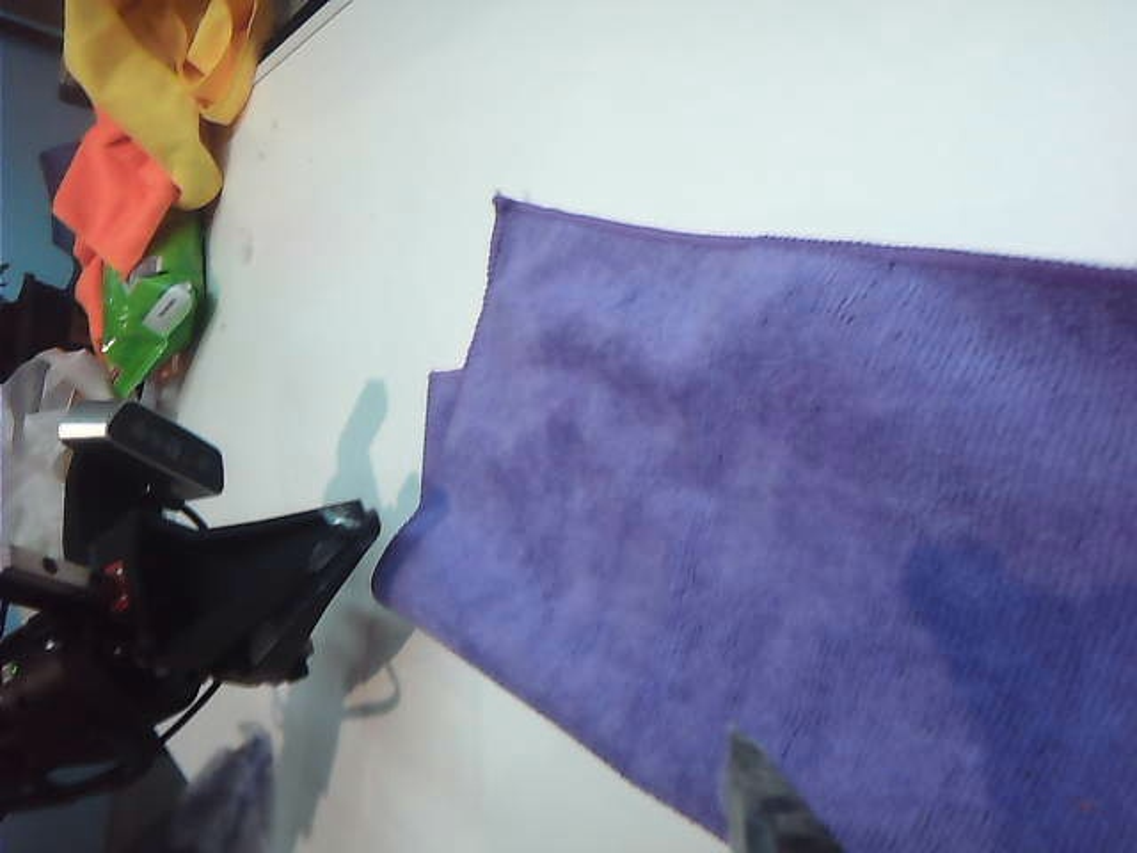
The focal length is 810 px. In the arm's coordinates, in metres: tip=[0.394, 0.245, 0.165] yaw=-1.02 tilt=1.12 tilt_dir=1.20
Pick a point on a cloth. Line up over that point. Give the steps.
Cloth: at (800, 493)
Spot straight below the gripper: (995, 704)
Offset right in the picture ≈ -0.044 m
Offset up in the picture ≈ 0.048 m
Picture right, in the arm's axes = (cos(yaw), sin(yaw)) = (cos(-1.02), sin(-1.02)) = (0.523, -0.852)
Picture up, in the arm's axes = (-sin(yaw), cos(yaw)) = (0.852, 0.523)
Move = offset right × picture right + offset up × picture up = -0.044 × (0.523, -0.852) + 0.048 × (0.852, 0.523) = (0.018, 0.063) m
New position = tip + move = (0.394, 0.245) + (0.018, 0.063) = (0.412, 0.308) m
Length of the move = √(0.018² + 0.063²) = 0.066 m
Lined up before the move (within 0.02 m)? 0.066 ≥ 0.02, so no
